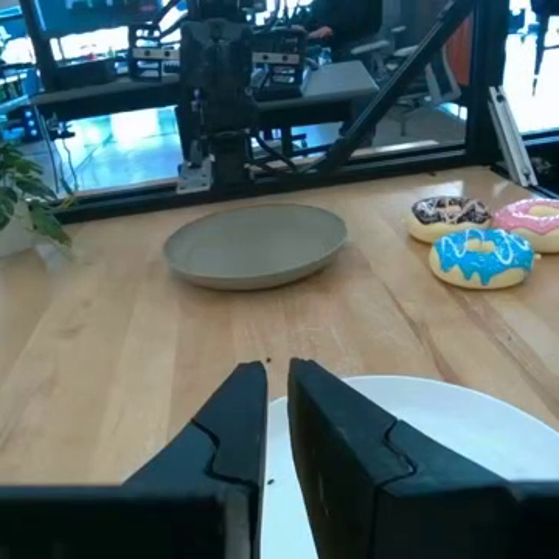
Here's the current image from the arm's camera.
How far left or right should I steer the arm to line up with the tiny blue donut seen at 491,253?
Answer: right: 8 in
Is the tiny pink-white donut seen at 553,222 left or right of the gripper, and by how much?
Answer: right: 11 in
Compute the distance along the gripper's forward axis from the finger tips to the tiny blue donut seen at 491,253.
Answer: ~12 in
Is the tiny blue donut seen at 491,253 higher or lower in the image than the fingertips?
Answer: higher
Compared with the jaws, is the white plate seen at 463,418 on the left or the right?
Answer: right
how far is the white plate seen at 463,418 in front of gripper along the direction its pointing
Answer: ~6 in
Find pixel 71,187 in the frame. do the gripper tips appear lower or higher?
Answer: lower
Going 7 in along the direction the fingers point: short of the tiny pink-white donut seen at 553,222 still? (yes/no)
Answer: yes
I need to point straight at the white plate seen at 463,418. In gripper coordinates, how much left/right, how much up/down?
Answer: right: 5 in; down: 4 in
